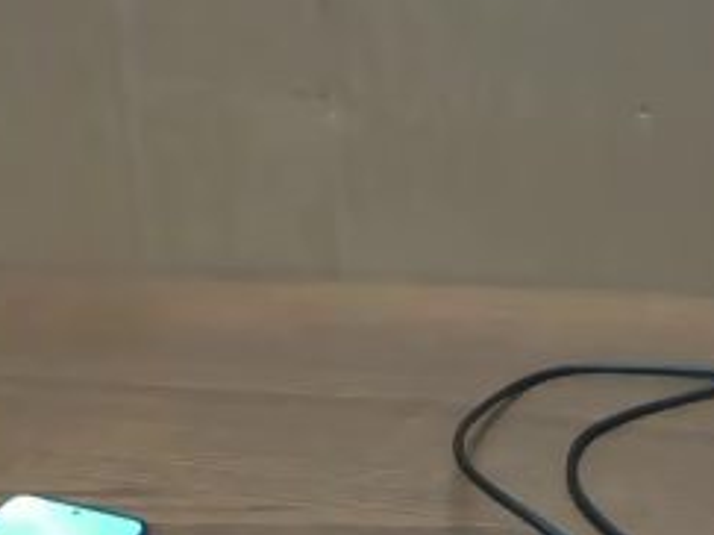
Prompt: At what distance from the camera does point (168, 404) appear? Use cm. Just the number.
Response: 51.3

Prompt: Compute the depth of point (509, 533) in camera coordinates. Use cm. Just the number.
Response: 40.1

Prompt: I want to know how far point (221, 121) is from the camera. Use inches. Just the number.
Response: 25.4

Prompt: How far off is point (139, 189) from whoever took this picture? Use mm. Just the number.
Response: 677

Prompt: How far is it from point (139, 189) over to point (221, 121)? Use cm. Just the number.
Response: 8.3

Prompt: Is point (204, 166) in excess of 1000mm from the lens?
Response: no

